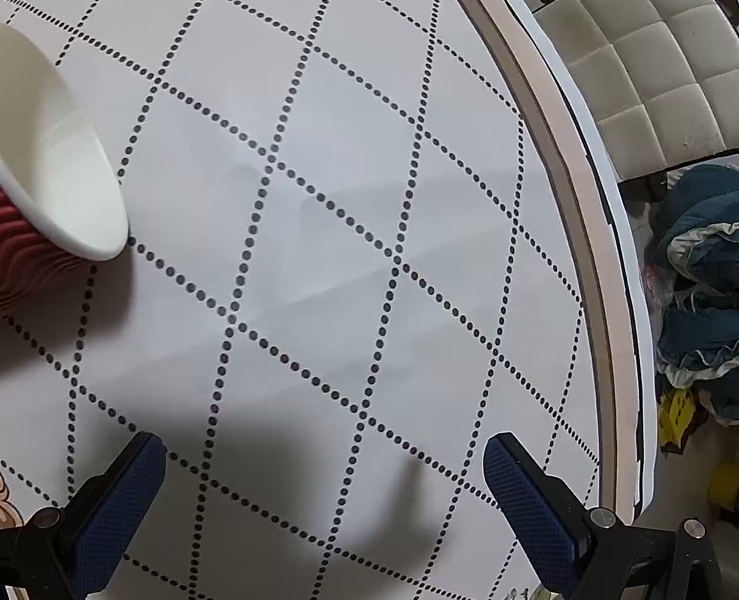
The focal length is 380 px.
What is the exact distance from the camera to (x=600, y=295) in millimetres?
197

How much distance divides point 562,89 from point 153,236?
24.2 centimetres

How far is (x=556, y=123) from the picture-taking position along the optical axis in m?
0.190

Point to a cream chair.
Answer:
[666, 73]

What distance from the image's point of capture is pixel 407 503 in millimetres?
154

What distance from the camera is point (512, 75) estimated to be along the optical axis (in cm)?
18.1

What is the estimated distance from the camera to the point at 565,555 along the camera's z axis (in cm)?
6.1

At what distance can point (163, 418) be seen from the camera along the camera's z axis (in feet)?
0.399

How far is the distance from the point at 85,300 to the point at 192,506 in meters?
0.091

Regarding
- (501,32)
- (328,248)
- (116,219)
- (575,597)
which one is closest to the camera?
(575,597)

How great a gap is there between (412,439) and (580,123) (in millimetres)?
212

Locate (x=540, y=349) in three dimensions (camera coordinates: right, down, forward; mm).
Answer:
(88, 23, 179)

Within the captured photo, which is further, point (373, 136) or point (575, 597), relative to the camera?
point (373, 136)

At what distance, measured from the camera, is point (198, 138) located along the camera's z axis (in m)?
0.128

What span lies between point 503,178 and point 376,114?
0.069m

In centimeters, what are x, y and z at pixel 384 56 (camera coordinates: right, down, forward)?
(1.1, -11.6, 15.5)

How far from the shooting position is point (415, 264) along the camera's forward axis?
0.512ft

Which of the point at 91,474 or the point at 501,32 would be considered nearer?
the point at 91,474
